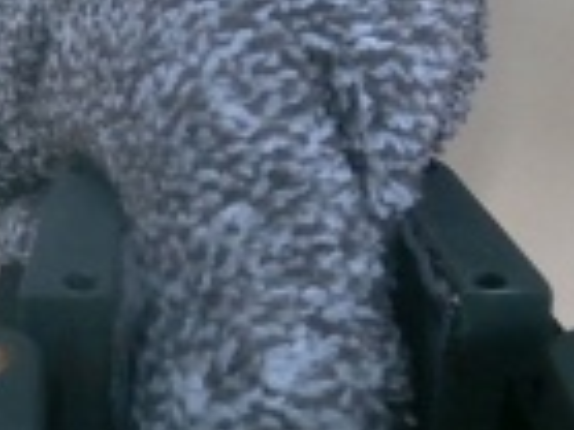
the grey terry cloth at pixel <253, 55> further than 20 centimeters from cam -> nope
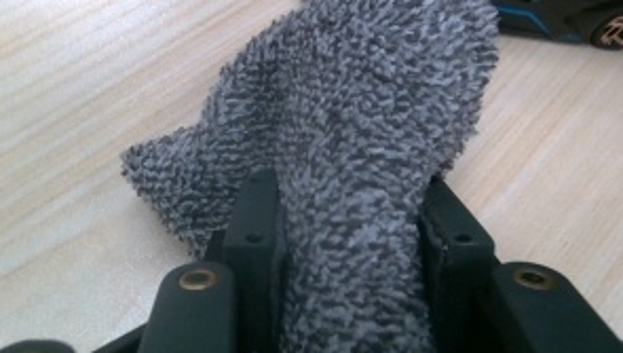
the grey cloth at pixel <355, 123> further than 10 centimeters from cam -> nope
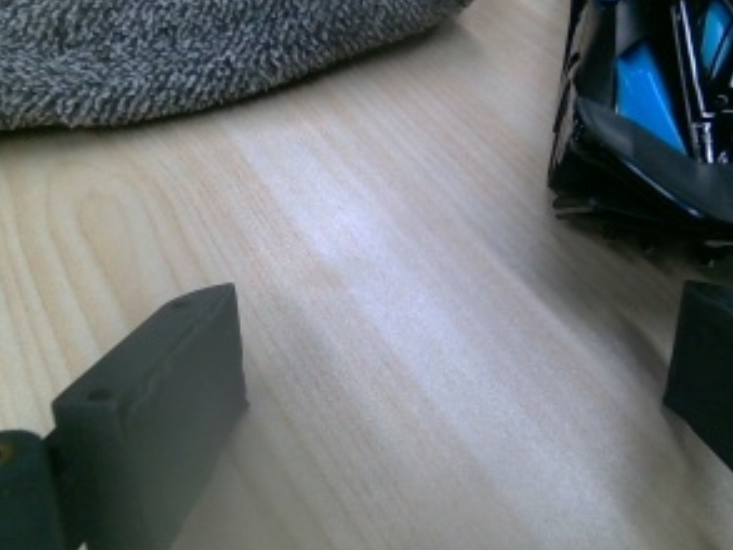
the cloth at pixel <128, 46> further than 30 centimeters from cam -> nope
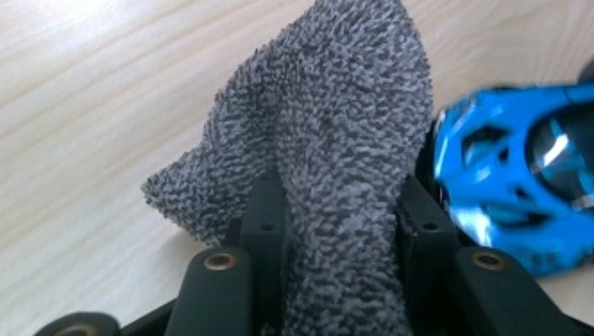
the cloth at pixel <337, 140> further than 13 centimeters from cam -> nope
